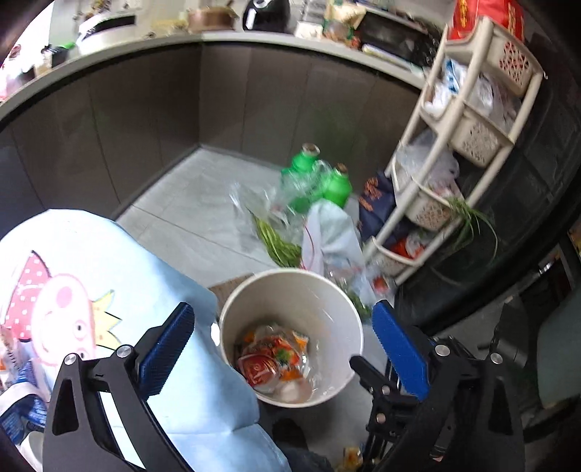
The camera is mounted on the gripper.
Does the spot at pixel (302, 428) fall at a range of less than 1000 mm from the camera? Yes.
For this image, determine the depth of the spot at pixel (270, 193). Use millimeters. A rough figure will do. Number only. 990
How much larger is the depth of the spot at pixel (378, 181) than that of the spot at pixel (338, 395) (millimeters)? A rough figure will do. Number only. 152
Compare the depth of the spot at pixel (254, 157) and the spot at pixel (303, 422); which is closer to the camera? spot at pixel (303, 422)
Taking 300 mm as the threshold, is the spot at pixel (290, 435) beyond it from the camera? Yes.
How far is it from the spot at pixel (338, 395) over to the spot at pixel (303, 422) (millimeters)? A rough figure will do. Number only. 155
